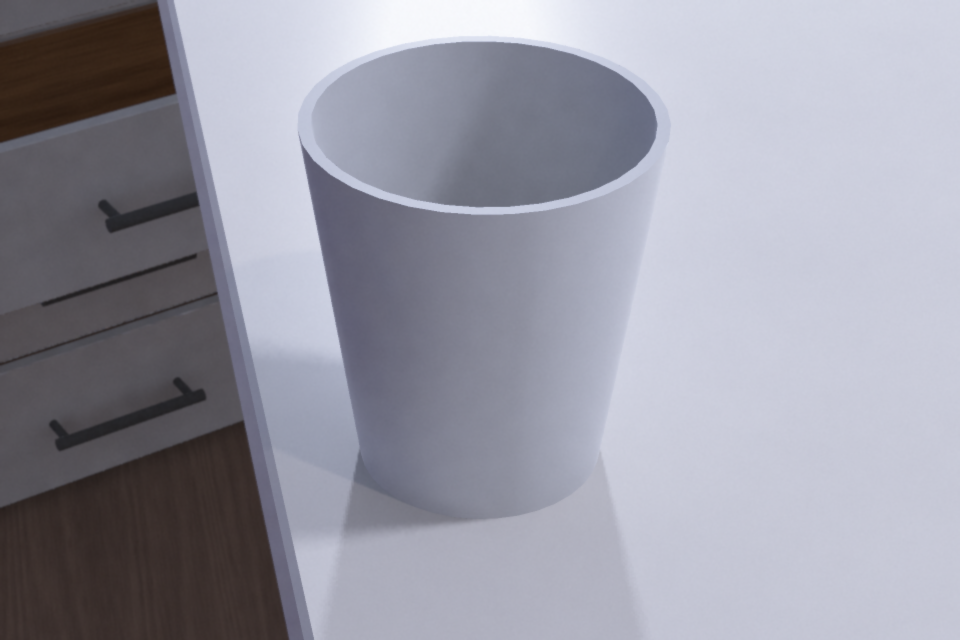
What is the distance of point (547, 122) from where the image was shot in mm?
557

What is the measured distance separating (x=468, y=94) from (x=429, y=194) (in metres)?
0.027

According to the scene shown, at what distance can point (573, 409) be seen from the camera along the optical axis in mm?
532

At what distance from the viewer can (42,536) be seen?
1936 mm

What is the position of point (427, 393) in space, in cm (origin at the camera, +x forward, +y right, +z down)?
(52.1, -1.2, 1.7)

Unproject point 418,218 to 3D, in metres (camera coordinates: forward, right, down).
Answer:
(0.488, -0.013, -0.021)

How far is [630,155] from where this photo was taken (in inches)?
21.21

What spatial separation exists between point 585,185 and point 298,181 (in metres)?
0.143

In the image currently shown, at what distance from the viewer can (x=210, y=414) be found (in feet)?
6.681

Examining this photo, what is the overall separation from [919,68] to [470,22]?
0.147m

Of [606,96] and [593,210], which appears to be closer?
[593,210]

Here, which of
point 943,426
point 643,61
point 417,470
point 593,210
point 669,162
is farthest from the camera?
point 643,61

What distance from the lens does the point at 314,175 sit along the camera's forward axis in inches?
19.97

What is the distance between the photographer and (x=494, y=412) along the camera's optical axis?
52.2cm

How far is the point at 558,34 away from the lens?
0.758 metres

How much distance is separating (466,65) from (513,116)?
1.7 centimetres

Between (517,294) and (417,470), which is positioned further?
(417,470)

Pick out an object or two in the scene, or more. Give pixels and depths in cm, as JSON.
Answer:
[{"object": "cup", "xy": [482, 292], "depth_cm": 49.9}]
